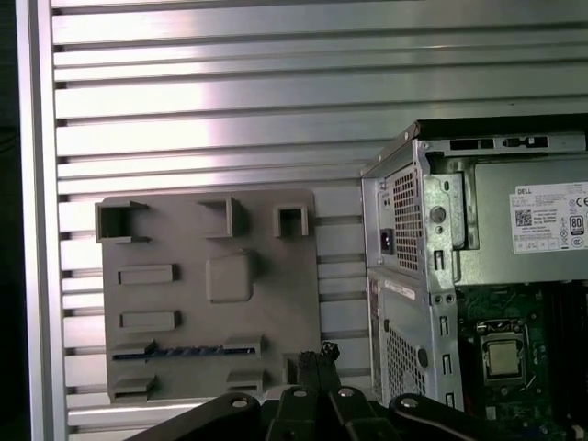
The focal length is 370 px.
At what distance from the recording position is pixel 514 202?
0.742ft

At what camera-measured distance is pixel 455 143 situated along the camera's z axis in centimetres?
21.7

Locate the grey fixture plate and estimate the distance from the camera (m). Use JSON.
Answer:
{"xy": [276, 248], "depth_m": 0.372}

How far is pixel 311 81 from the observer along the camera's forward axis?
38.5 centimetres

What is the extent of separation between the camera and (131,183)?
1.240 ft

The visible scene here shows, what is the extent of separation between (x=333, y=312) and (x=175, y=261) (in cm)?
17.0

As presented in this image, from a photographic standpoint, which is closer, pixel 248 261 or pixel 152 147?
pixel 248 261

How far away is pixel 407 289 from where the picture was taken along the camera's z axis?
0.247m

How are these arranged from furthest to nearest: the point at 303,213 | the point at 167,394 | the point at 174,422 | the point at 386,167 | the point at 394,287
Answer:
the point at 167,394 > the point at 303,213 > the point at 386,167 > the point at 394,287 > the point at 174,422

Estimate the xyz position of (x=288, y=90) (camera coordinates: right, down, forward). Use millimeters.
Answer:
(-5, -143, 384)

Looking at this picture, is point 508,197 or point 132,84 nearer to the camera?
point 508,197

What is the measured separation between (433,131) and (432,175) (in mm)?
26

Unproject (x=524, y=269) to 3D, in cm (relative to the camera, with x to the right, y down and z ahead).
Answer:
(14.5, 2.8, 22.5)

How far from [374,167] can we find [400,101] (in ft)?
0.369

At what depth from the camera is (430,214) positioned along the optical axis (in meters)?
0.212

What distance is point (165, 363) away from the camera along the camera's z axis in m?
0.365

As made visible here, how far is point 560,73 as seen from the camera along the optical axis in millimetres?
391

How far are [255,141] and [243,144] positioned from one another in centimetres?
1.4
